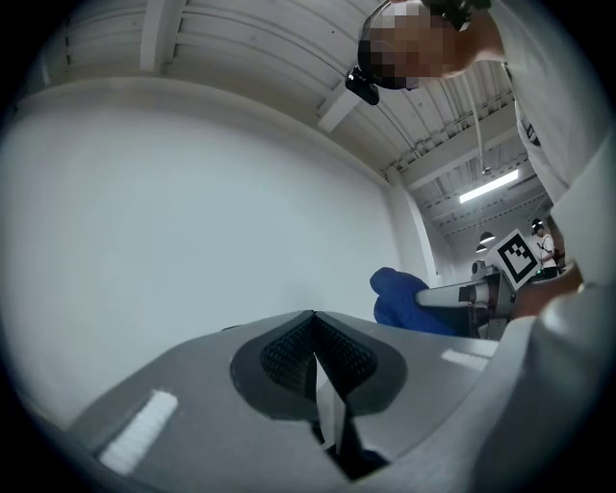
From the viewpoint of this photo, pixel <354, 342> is 6.7 cm away.
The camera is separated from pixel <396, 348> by 5.5 cm.
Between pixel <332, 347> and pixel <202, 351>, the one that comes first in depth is pixel <202, 351>.
